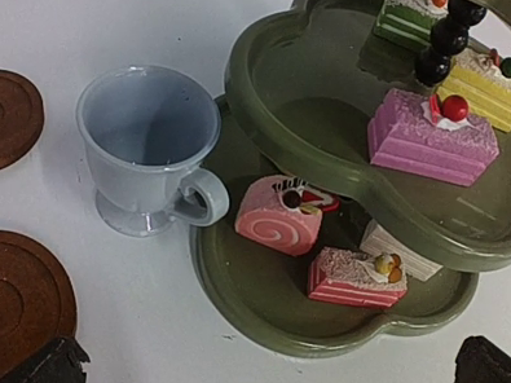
### Across the image, toward the yellow cake, which way does the pale blue cup need to go? Left or right?
right

### Would a 90 millimetres advance along the gripper axis leave the fingertips short of the level of the pale blue cup? Yes or no?
yes

